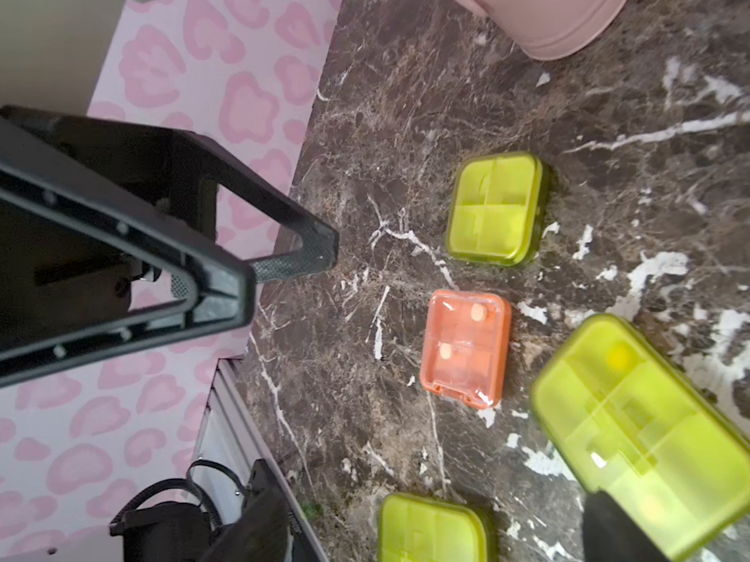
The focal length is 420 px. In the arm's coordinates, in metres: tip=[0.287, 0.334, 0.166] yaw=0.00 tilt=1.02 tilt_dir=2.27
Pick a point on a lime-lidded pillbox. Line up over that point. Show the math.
Lime-lidded pillbox: at (646, 445)
Going straight down, the gripper lands at: (661, 453)
Error right in the image ≈ -0.006 m
Error up in the image ≈ 0.002 m
Image right, in the arm's axes = (cos(yaw), sin(yaw)) = (cos(0.00), sin(0.00)) = (1.000, 0.000)
Image up, in the arm's axes = (-sin(yaw), cos(yaw)) = (0.000, 1.000)
Move = error right × image right + error up × image up = -0.006 × (1.000, 0.000) + 0.002 × (0.000, 1.000) = (-0.006, 0.002) m
Goal = tip + move = (0.287, 0.334) + (-0.006, 0.002) = (0.281, 0.336) m
Length of the move = √((-0.006)² + 0.002²) = 0.006 m
Lined up to begin with (within 0.02 m)? 0.006 < 0.02, so yes
